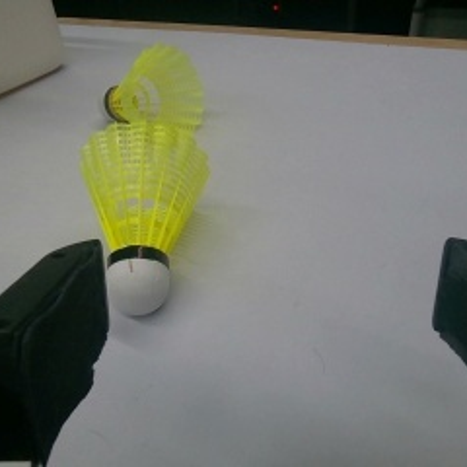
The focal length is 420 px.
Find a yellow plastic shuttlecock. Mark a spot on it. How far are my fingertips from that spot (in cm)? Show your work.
Where the fingertips would meet: pixel (268, 258), depth: about 11.2 cm
Yellow plastic shuttlecock: pixel (144, 170), depth: about 19.0 cm
Ahead = object depth - fingertip depth = 19.0 - 11.2 = 7.8 cm
Right of the fingertips: about -4.9 cm
Down from the fingertips: about -3.5 cm
Straight-line distance = sqrt(ahead^2 + right^2 + down^2) = sqrt(7.8^2 + (-4.9)^2 + (-3.5)^2) = 9.9 cm
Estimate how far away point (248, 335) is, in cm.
17.1
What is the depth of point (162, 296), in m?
0.177
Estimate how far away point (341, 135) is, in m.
0.291
